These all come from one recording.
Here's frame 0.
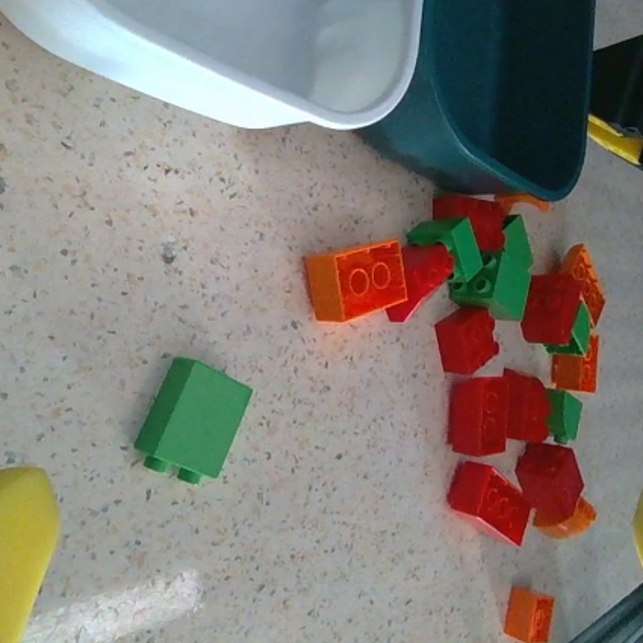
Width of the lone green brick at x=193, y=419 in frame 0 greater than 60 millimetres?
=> Nope
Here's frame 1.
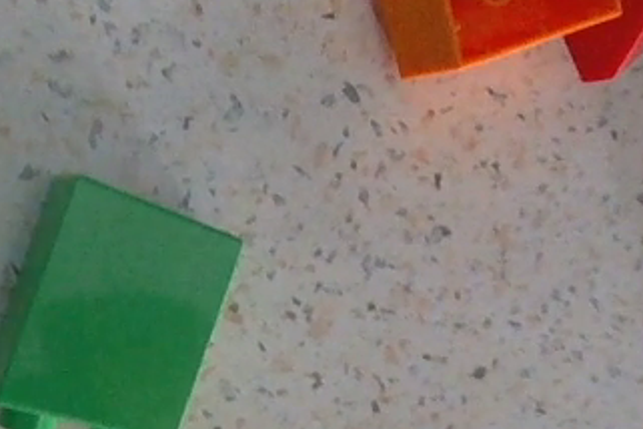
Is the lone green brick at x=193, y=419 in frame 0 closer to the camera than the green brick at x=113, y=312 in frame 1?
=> Nope
